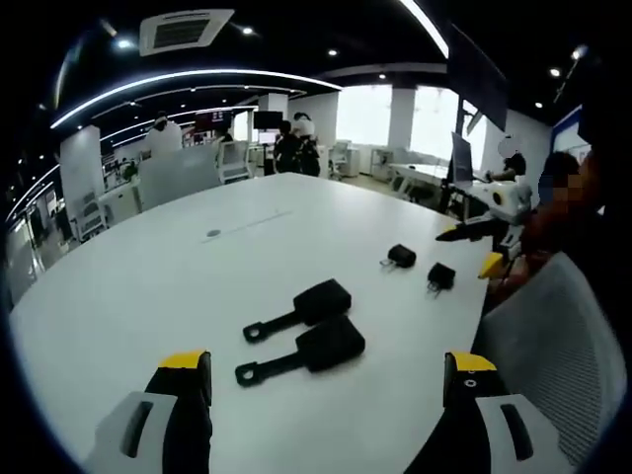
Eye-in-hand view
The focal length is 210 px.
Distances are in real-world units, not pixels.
### Any idea how far the spot at (221, 118) is from the spot at (490, 241)? A rough figure will do. Reply in plain English.
I'd say 379 centimetres.

### When you look at this photo, can you tell me which of the two, the spot at (429, 126) or the spot at (398, 391), is positioned farther away from the camera that took it? Reply in plain English.
I'd go with the spot at (429, 126).

### What's the distance to the spot at (490, 241) from the camera position? A rough figure will do. Reply in plain English.
Roughly 54 centimetres from the viewpoint.

